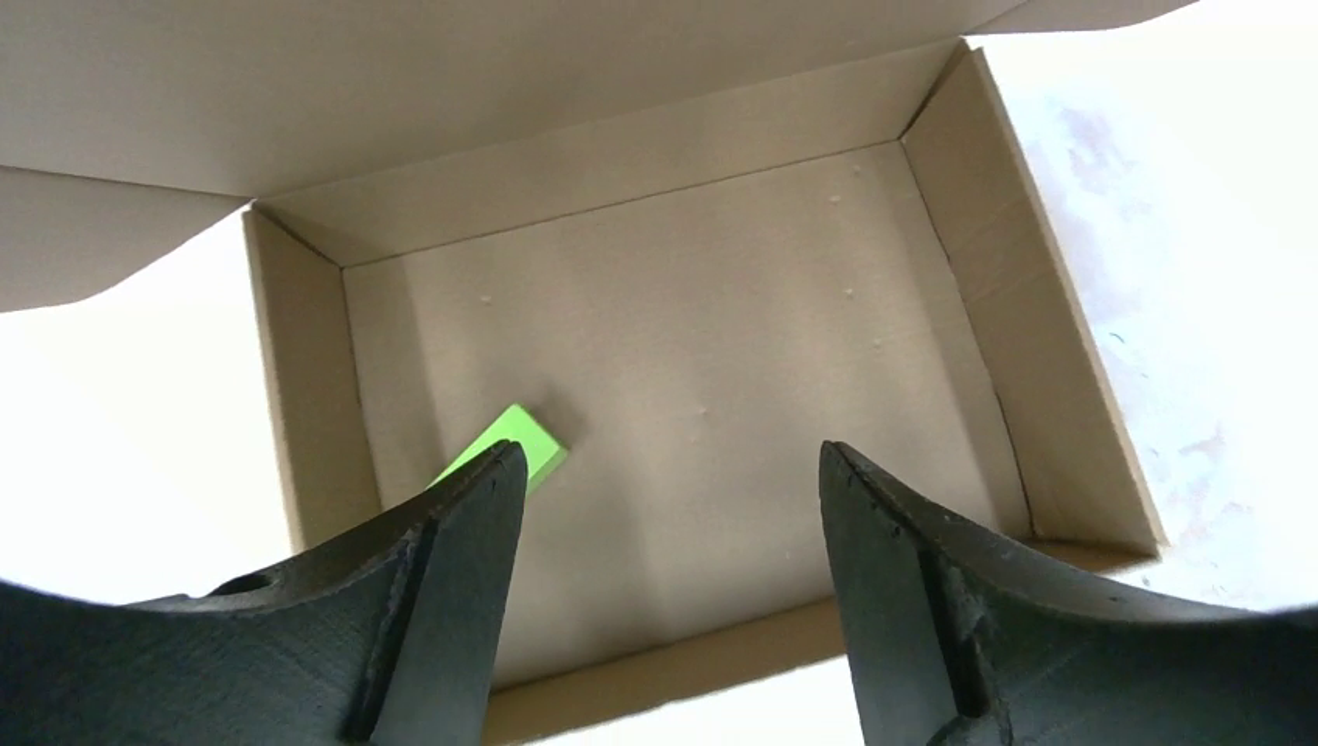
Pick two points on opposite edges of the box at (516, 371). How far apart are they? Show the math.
Real span ≈ 36.1 cm
Edges: (132, 371), (1102, 371)
Span in pixels = 1102 - 132 = 970 px
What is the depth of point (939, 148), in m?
0.27
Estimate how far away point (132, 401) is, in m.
0.27
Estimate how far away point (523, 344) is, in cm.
27.5
